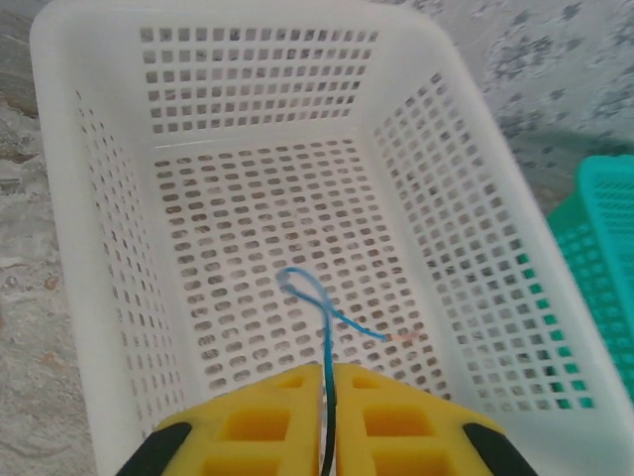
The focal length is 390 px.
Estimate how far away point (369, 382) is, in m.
0.079
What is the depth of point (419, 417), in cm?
6.8
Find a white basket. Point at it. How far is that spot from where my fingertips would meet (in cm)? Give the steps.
Where the fingertips would meet: pixel (327, 385), depth ≈ 9.3 cm
White basket: pixel (59, 198), depth ≈ 16.0 cm
Ahead = object depth − fingertip depth = 16.0 − 9.3 = 6.7 cm
Right of the fingertips ≈ -11.0 cm
Down from the fingertips ≈ -5.2 cm
Straight-line distance = √(ahead² + right² + down²) = √(6.7² + (-11.0)² + (-5.2)²) = 13.9 cm
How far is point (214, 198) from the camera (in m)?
0.289
